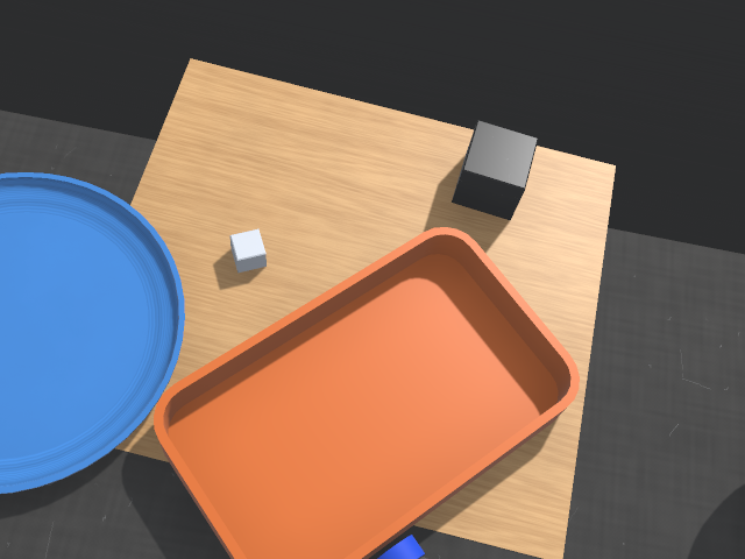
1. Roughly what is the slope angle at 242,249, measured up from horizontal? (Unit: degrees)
1°
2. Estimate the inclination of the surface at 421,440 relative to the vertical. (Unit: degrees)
90°
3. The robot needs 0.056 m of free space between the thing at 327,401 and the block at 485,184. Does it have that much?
No
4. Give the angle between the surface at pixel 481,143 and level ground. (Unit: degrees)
0°
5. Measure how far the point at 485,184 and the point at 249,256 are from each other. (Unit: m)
0.169 m
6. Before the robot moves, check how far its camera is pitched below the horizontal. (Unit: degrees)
64°
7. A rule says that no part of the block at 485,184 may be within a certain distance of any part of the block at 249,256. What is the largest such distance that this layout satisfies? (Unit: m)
0.142 m
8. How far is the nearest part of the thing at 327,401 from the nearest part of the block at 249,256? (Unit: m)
0.049 m
